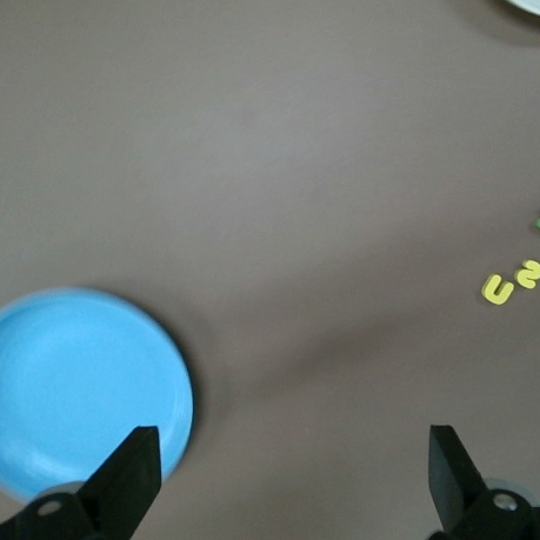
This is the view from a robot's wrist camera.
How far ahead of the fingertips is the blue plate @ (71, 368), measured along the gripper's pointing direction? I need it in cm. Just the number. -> 23.5
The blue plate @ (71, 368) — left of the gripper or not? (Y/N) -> Y
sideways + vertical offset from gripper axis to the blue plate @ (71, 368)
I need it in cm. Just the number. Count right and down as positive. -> (-21.6, 5.3)
